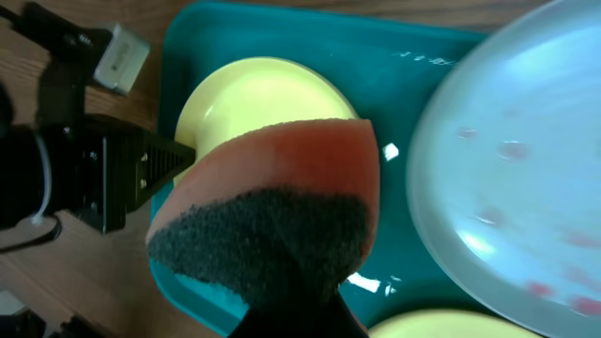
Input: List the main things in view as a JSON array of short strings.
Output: ["teal tray", "white plate with reddish spots", "yellow round dish", "yellow round item at the bottom edge", "reddish and dark fuzzy object", "black mechanical part", "wooden surface"]
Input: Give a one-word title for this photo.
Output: Tableware
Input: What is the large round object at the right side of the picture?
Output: It looks like a white plate with reddish spots on it.
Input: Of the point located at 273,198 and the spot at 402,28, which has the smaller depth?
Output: the point located at 273,198
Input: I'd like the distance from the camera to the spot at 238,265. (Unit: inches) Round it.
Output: roughly 3 inches
